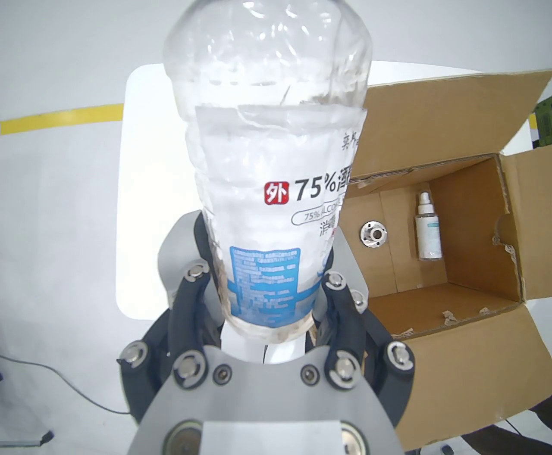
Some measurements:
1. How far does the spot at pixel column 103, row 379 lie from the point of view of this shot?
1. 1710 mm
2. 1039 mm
2. 1039 mm
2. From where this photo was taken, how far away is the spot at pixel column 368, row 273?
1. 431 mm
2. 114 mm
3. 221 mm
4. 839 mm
1. 431 mm
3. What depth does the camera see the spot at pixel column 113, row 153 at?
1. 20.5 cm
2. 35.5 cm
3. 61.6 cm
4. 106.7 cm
4. 106.7 cm
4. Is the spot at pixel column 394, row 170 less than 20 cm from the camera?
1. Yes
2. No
2. No
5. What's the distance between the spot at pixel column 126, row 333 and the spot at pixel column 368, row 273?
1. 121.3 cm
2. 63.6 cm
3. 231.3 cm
1. 121.3 cm
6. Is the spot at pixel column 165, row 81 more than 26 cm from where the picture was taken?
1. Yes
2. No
1. Yes
